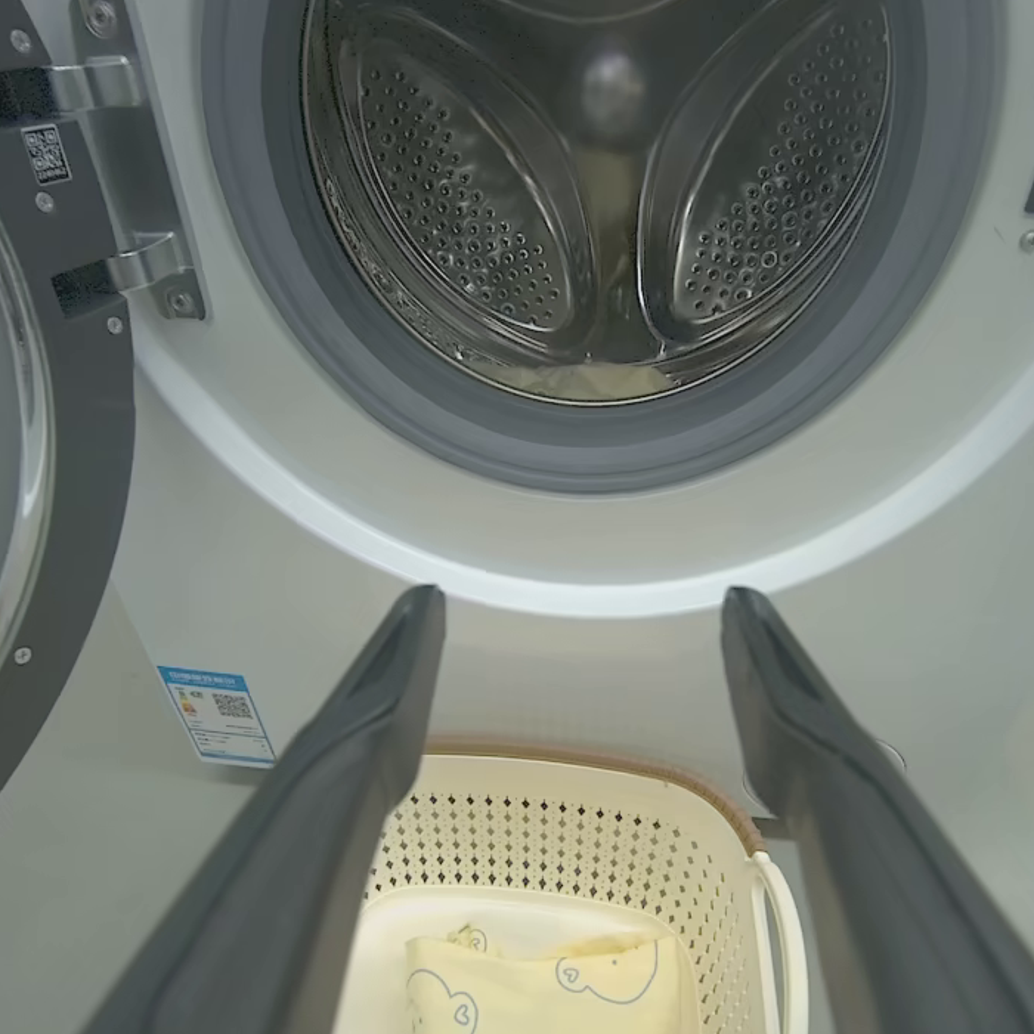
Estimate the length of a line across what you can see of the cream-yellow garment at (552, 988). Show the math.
Physical size ≈ 16.3 cm
Opposite edges: (406, 988), (690, 988)
Size in pixels = 690 - 406 = 284 px
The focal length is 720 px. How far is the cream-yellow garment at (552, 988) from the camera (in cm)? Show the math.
Distance = focal length × physical size / size in pixels = 720 × 16.3 / 284 = 41.3 cm
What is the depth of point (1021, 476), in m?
0.35
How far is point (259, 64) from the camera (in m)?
0.29
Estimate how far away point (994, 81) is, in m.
0.27
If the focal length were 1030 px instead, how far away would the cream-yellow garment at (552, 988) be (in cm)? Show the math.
Distance = focal length × physical size / size in pixels = 1030 × 16.3 / 284 = 59.1 cm
